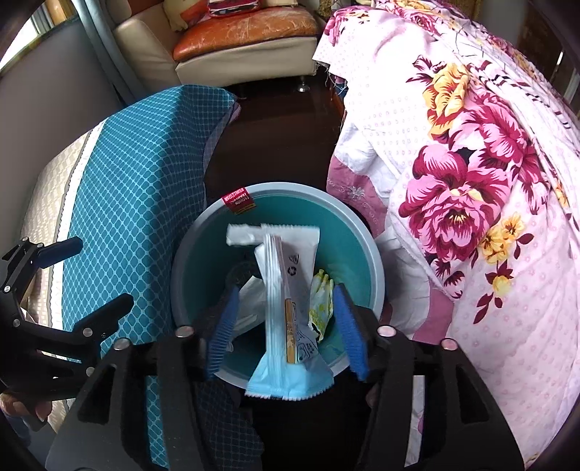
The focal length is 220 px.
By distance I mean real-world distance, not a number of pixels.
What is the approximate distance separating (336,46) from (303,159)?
0.507m

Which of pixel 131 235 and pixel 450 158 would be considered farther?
pixel 131 235

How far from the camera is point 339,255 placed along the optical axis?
0.980ft

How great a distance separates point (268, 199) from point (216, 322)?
0.209 m

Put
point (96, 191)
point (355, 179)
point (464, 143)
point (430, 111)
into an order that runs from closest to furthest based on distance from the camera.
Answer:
1. point (464, 143)
2. point (430, 111)
3. point (96, 191)
4. point (355, 179)

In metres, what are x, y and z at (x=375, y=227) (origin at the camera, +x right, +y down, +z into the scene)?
(0.185, -0.013, 0.437)

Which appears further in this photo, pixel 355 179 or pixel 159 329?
pixel 355 179

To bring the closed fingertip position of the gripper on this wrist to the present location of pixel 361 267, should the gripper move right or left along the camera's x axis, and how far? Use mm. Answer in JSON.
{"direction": "right", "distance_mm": 88}

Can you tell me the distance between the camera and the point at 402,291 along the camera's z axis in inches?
11.79

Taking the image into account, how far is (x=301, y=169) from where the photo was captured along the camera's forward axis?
0.840 meters

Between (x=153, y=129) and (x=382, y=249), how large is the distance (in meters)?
0.372

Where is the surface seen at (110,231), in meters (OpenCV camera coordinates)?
(-0.205, -0.003, 0.202)

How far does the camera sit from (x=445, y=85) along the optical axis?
155mm

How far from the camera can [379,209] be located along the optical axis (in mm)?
400

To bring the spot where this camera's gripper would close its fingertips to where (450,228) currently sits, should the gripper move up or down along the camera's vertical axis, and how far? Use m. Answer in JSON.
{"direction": "up", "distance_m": 0.041}

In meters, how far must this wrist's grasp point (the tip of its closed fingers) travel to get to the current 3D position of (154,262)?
0.141

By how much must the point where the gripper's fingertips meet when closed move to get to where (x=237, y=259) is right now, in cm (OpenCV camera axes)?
(-7.4, 0.2, 20.1)

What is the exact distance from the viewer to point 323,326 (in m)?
0.309

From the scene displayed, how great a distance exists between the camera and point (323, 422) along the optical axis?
36.6 cm

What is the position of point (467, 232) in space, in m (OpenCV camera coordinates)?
(0.159, -0.001, 0.148)

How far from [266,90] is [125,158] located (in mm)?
1029

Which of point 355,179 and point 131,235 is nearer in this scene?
point 131,235

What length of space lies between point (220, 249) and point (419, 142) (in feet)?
0.934

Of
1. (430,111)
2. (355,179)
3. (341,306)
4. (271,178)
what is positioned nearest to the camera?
(341,306)

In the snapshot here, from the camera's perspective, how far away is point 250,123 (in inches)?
37.43

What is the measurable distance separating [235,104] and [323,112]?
2.273 ft

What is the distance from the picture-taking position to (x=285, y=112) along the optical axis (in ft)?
3.151
